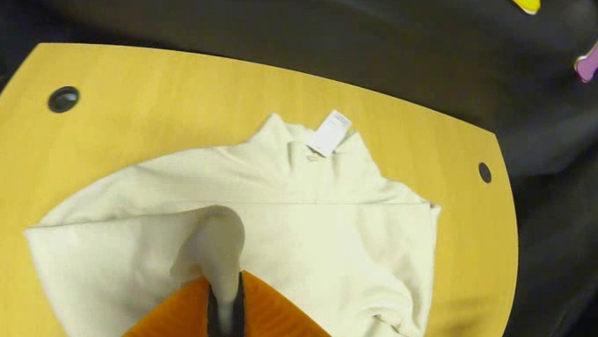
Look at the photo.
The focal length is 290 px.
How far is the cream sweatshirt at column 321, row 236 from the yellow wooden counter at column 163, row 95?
Taking depth into account, the cream sweatshirt at column 321, row 236 and the yellow wooden counter at column 163, row 95 are 31.4 cm apart.
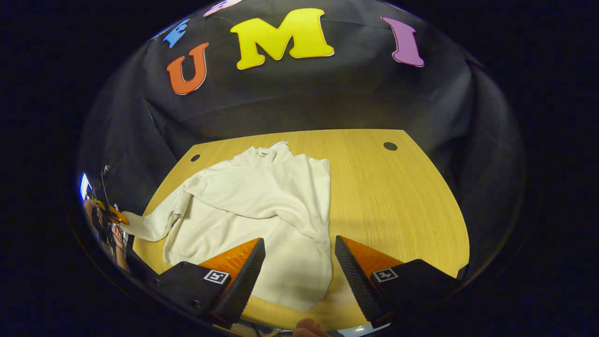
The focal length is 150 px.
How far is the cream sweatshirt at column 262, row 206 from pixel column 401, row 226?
Taking depth into account, the cream sweatshirt at column 262, row 206 and pixel column 401, row 226 are 32.6 cm apart.
